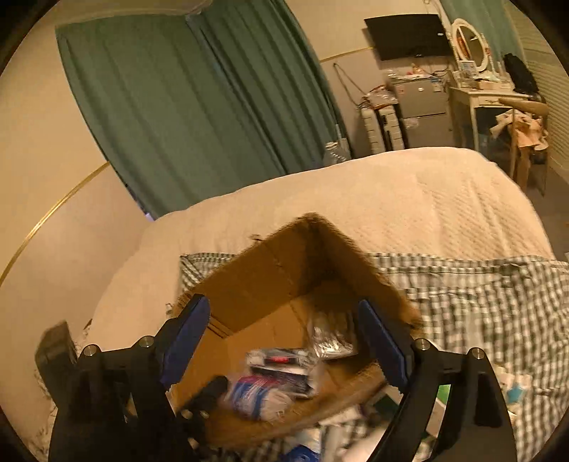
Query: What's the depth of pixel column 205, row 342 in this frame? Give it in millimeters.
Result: roughly 331 mm
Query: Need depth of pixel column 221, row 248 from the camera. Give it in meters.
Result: roughly 0.568 m
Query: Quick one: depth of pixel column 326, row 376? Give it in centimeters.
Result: roughly 27.2 cm
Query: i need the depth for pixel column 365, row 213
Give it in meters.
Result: roughly 0.429 m
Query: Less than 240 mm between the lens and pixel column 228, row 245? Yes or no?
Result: no
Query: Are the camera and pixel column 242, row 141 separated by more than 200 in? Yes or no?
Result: no
